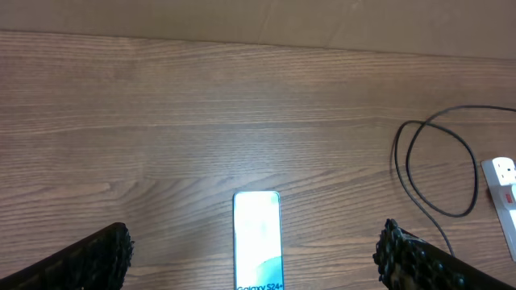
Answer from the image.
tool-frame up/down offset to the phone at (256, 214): Down: 0.21 m.
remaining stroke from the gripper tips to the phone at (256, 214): 0.26 m.
